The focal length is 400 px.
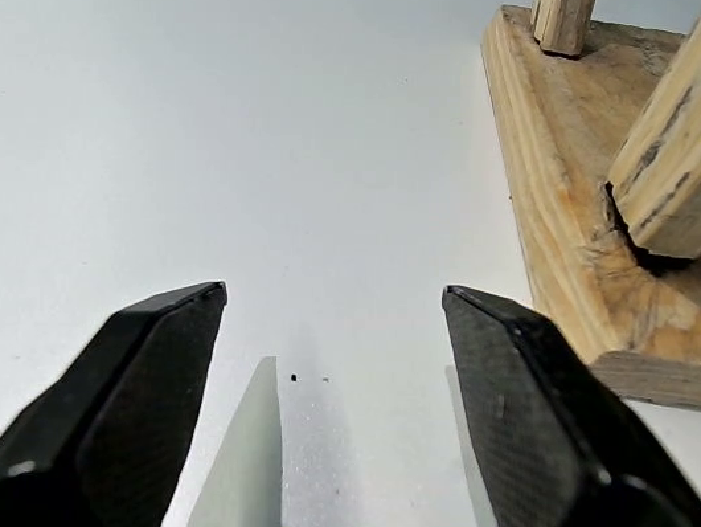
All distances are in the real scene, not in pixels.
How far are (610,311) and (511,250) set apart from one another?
0.054 metres

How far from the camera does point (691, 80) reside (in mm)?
101

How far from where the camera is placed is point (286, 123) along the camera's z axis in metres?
0.201

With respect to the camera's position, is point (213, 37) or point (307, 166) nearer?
point (307, 166)

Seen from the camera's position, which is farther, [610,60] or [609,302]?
[610,60]

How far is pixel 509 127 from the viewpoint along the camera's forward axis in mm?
198

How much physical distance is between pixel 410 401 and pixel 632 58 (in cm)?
23.4

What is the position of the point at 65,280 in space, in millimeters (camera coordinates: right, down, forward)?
(-94, 6, 131)

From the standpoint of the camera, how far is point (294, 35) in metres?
0.264

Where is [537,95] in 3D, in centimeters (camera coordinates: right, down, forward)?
(8.6, -7.6, 18.7)

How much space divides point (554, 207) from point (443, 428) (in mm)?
85

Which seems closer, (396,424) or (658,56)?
(396,424)

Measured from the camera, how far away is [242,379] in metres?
0.116

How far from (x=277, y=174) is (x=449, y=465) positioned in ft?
0.427

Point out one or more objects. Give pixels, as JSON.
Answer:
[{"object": "leg", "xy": [695, 125]}]

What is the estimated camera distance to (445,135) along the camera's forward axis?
8.23 inches

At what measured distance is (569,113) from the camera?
18.0cm

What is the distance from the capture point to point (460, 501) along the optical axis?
3.98 inches
